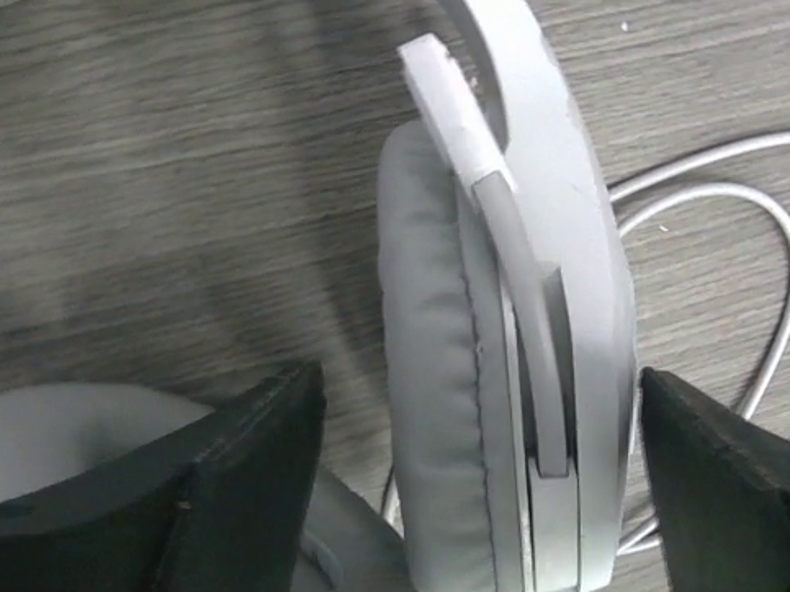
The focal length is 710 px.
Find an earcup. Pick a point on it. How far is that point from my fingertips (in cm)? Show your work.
Where the fingertips would meet: pixel (478, 378), depth ≈ 14.9 cm
Earcup: pixel (445, 318), depth ≈ 12.3 cm
Forward = object depth − fingertip depth = 12.3 − 14.9 = -2.6 cm
Right of the fingertips ≈ -0.5 cm
Down from the fingertips ≈ -1.4 cm
Straight-line distance = √(forward² + right² + down²) = √((-2.6)² + (-0.5)² + (-1.4)²) = 3.0 cm
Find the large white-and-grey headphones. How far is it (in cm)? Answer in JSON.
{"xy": [502, 257], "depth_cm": 12.3}
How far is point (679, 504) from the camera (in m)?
0.124
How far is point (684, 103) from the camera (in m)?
0.216
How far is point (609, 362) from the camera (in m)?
0.128
